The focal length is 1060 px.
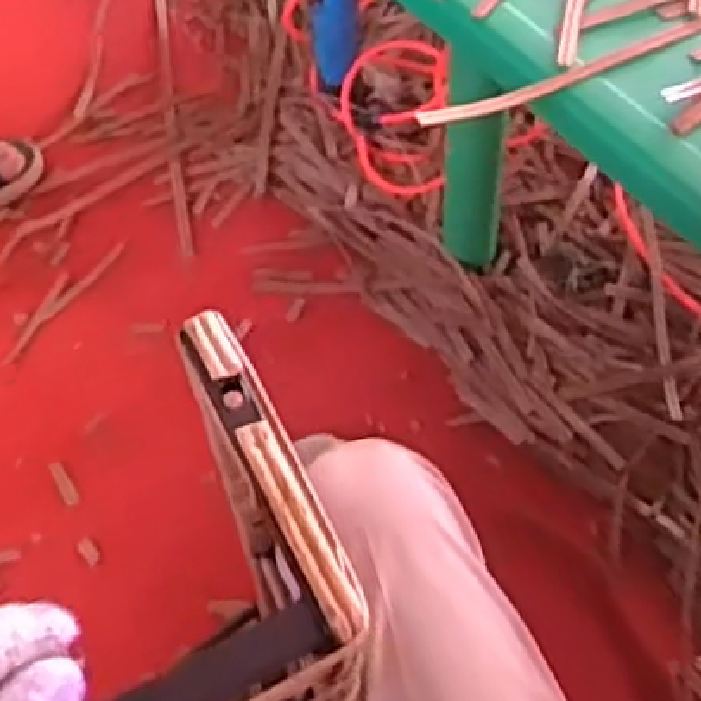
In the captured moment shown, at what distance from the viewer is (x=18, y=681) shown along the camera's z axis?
311 millimetres

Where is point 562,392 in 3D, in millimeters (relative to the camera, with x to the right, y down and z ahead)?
(214, 40, 1080)

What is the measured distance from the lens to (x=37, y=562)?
105.0 centimetres

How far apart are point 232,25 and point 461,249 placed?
50.2cm

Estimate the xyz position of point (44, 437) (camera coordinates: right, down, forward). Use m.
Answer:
(-0.304, 0.082, 1.109)

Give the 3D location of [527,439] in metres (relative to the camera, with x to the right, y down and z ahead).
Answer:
(0.175, 0.084, 1.061)

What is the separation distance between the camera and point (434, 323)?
1140 millimetres

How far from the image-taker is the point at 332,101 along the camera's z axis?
1.287 metres

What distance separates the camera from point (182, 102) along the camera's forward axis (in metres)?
1.332

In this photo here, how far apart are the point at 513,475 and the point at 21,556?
18.43 inches

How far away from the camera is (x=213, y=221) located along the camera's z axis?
123.9cm

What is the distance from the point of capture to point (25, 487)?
108.8 centimetres

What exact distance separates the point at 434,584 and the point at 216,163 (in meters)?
0.802

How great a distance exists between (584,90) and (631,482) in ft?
1.507

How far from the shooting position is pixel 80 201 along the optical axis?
126.5 cm

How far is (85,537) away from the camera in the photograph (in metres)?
1.062

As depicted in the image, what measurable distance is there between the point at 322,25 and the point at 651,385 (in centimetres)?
53.4

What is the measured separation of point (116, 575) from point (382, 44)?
2.365ft
